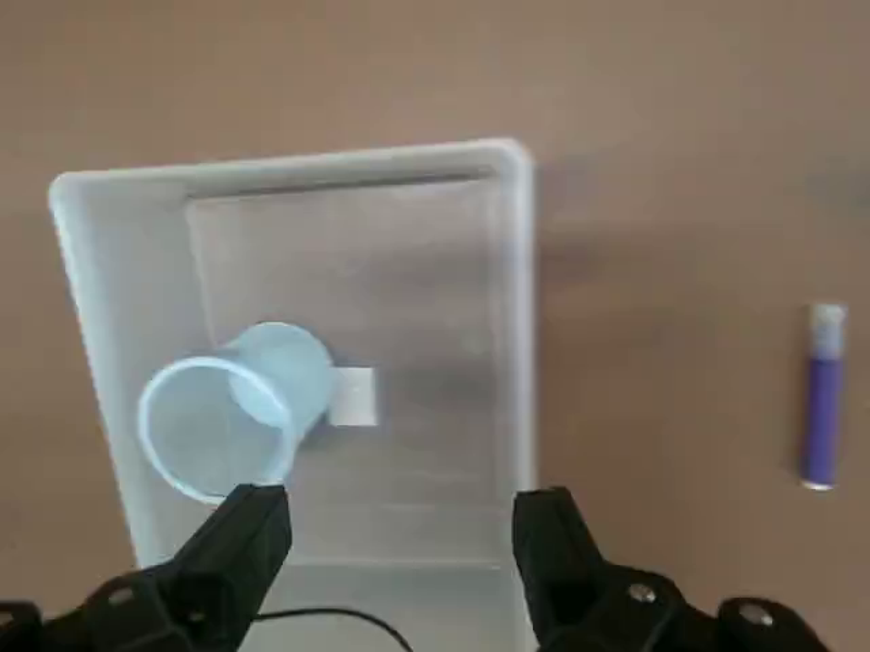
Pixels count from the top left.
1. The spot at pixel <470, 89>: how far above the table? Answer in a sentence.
It's 0.0 cm up.
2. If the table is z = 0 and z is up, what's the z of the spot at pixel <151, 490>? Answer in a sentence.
Its height is 8.1 cm.
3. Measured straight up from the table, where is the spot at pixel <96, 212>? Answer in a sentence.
It's 7.9 cm up.
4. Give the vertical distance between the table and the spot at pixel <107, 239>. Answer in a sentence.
Its height is 7.1 cm.
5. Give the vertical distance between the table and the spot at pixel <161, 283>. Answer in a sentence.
It's 3.2 cm up.
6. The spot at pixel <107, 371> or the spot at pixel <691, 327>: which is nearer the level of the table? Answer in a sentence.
The spot at pixel <691, 327> is lower.
